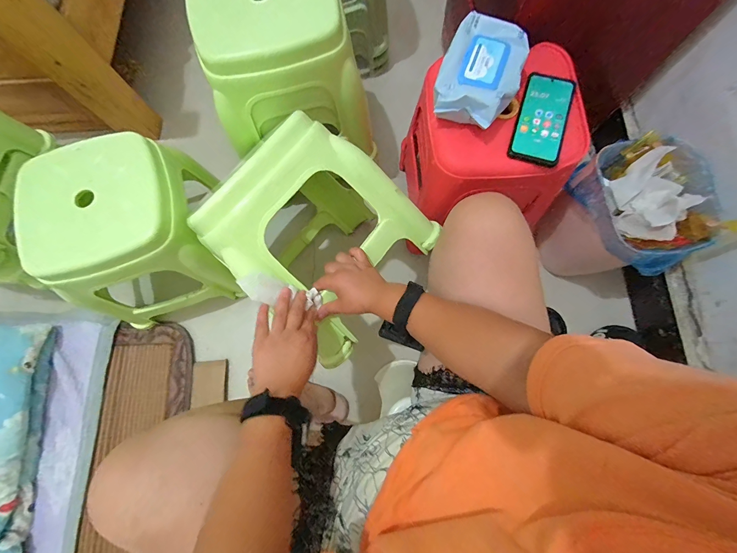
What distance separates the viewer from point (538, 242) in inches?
32.08

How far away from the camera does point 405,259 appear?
848mm

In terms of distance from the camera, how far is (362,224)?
853 millimetres

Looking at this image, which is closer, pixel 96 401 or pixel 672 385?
pixel 672 385

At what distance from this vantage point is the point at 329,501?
0.393 m

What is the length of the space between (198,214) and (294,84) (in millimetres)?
307

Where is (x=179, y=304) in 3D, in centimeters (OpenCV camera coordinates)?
(-45.2, 6.6, 74.4)

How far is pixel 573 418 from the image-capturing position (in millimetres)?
250

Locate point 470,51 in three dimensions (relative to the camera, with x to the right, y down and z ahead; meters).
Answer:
(0.164, -0.362, 0.500)

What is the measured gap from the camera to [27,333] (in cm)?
74.5

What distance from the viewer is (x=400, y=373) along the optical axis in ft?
2.233

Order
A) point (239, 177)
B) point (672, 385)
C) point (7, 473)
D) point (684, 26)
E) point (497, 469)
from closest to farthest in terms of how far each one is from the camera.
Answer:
1. point (672, 385)
2. point (497, 469)
3. point (239, 177)
4. point (684, 26)
5. point (7, 473)

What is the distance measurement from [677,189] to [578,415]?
2.067 feet

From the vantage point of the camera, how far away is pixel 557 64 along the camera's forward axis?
1.811ft

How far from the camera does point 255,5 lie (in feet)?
1.778

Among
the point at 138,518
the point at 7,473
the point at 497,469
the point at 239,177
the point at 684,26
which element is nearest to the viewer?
the point at 497,469

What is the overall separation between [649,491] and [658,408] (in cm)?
5.2

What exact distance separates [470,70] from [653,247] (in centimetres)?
47.5

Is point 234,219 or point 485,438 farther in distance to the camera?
point 234,219

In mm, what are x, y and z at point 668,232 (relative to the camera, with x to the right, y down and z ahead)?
(561, -83, 582)

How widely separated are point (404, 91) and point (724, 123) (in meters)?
0.812

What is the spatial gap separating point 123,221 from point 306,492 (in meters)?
0.549

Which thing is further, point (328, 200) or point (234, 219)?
point (328, 200)
